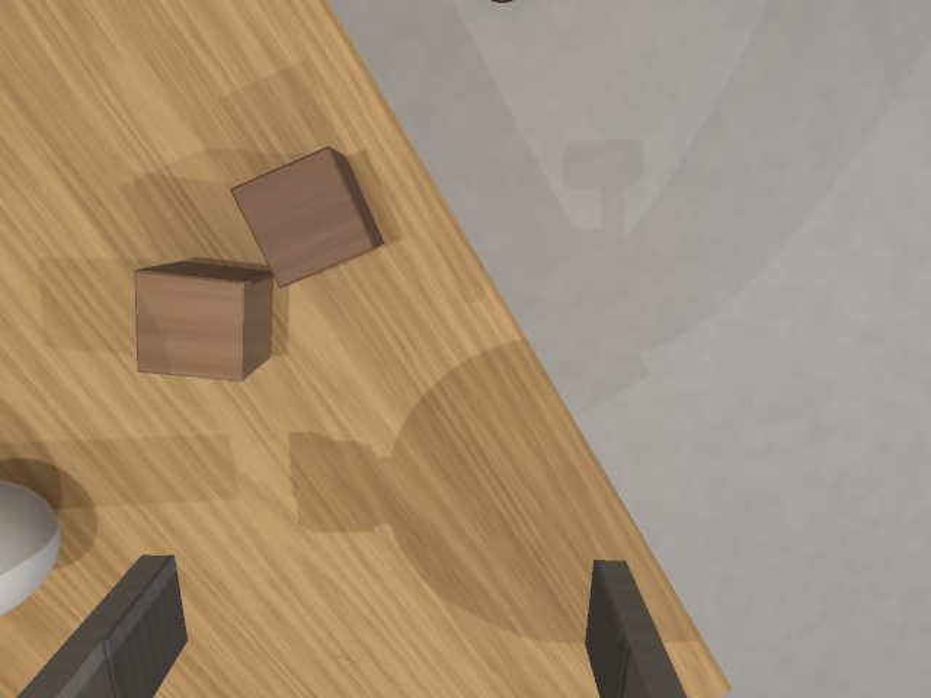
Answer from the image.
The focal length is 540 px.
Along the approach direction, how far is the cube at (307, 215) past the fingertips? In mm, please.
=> 42
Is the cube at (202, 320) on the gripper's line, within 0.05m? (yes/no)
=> No
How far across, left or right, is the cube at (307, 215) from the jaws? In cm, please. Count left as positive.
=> 2
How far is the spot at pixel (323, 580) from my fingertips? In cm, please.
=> 8
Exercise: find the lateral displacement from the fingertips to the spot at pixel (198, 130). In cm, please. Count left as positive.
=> 6
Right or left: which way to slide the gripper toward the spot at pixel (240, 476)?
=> left
